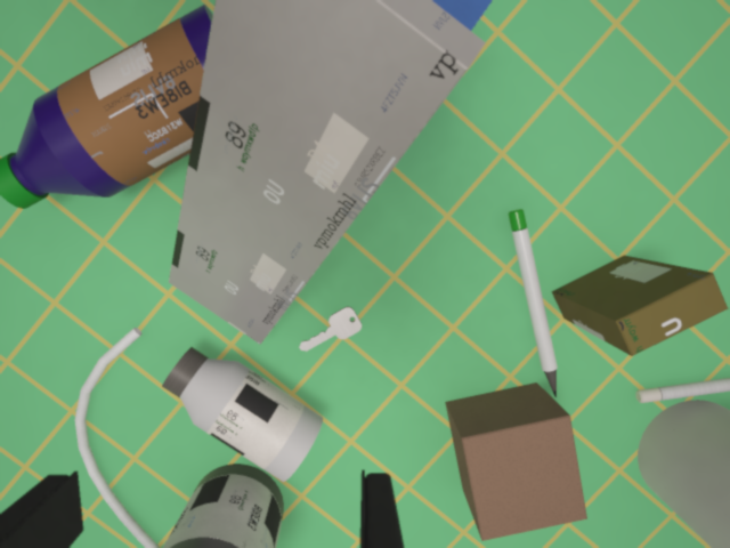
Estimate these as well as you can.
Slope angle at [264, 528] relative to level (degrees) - 90 degrees
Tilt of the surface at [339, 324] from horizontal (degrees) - 0 degrees
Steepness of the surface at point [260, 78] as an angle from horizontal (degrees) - 52 degrees
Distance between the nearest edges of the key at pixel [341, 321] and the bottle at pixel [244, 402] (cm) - 3 cm
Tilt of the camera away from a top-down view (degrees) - 8 degrees
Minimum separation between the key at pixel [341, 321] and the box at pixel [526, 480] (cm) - 8 cm
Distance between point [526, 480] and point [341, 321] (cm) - 15 cm
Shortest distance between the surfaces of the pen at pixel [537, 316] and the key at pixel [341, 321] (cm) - 11 cm
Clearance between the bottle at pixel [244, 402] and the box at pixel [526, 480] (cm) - 8 cm
